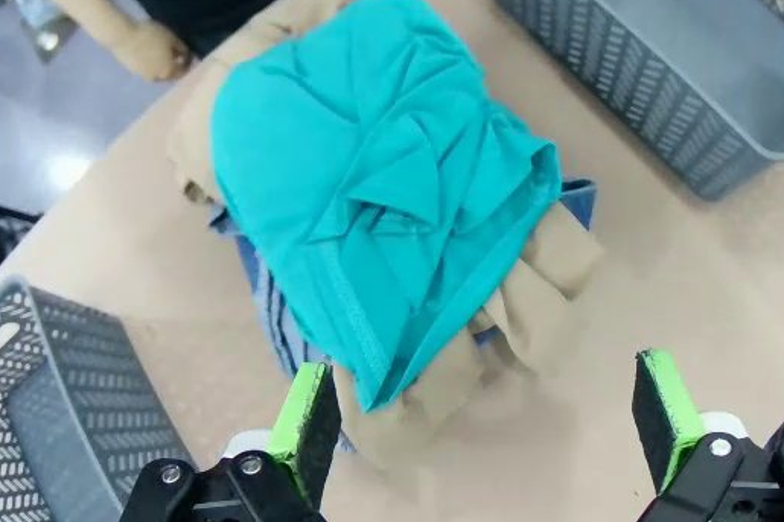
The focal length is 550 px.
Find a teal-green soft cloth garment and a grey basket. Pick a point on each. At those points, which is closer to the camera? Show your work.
Teal-green soft cloth garment: at (388, 190), depth ≈ 29.2 cm
Grey basket: at (710, 12), depth ≈ 46.2 cm
Comparison: 29.2 < 46.2
Closer to the camera: teal-green soft cloth garment
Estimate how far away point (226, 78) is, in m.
0.311
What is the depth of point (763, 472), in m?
0.082
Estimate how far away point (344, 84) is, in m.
0.306
